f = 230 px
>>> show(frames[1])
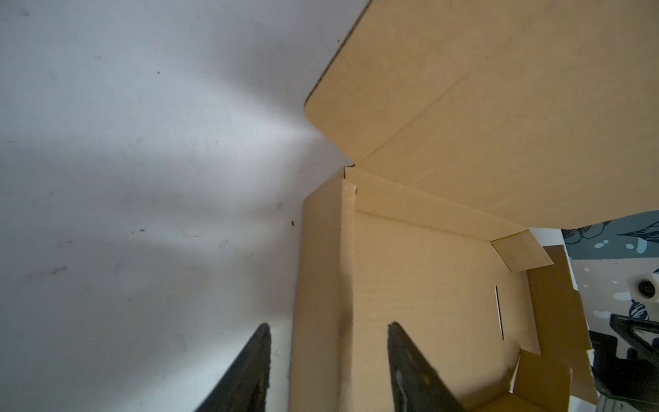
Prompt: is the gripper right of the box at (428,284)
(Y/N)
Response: N

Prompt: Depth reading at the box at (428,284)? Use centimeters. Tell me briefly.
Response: Roughly 21.7 centimetres from the viewpoint.

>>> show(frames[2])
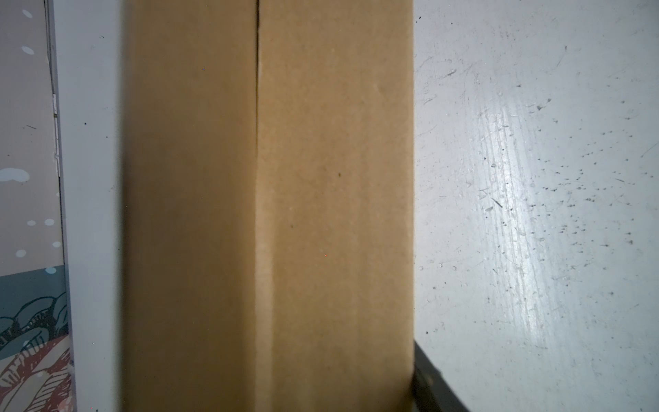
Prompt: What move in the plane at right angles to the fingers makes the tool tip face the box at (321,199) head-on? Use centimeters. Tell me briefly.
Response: Correction is 0.1 centimetres to the left and 5.8 centimetres up.

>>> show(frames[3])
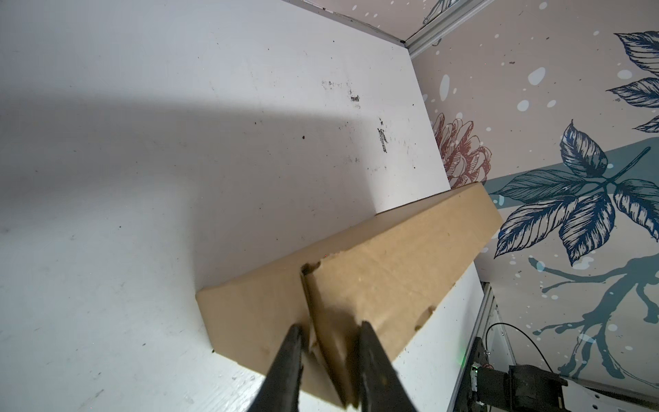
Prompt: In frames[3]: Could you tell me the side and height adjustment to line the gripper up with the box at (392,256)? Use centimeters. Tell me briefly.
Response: About 3.4 centimetres to the right and 1.0 centimetres up.

